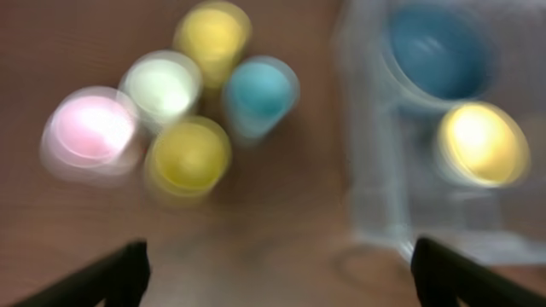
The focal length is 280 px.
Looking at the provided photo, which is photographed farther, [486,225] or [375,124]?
[486,225]

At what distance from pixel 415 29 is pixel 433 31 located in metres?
0.029

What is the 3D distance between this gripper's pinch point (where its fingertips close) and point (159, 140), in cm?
22.5

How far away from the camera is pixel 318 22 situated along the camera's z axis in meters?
0.478

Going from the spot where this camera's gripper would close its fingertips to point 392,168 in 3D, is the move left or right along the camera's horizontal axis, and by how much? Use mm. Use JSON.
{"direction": "right", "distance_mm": 114}

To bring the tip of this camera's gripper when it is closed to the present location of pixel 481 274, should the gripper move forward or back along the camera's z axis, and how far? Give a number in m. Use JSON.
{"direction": "back", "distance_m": 0.033}

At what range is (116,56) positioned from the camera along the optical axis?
39.1cm

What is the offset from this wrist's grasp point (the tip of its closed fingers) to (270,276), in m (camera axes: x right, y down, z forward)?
(-0.005, 0.118, 0.246)

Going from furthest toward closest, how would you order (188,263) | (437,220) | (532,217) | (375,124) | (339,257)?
(532,217)
(437,220)
(339,257)
(188,263)
(375,124)

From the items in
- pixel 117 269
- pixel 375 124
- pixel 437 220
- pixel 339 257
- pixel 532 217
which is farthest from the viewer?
pixel 532 217

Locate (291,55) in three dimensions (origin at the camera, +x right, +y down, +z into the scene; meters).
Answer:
(0.026, -0.160, 0.448)

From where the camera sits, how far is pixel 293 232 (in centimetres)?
36.3

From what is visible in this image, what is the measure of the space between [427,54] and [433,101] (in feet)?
0.441

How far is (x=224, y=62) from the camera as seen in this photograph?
1.113 ft

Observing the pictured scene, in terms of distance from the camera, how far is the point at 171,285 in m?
0.319

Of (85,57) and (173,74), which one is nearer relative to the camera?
(173,74)

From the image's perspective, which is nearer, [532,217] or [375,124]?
[375,124]

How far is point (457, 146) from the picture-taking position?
43.0cm

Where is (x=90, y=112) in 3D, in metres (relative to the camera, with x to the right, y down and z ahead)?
(-0.195, -0.043, 0.289)

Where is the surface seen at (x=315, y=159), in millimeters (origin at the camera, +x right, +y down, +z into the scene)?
(58, 7, 400)

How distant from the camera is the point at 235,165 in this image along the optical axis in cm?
37.6

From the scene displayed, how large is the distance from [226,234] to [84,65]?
302 mm

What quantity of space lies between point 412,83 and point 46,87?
528mm

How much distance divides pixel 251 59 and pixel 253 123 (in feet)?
0.498

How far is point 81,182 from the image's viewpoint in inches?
13.11

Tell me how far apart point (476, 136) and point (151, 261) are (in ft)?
1.628

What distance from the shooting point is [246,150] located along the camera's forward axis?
15.15 inches
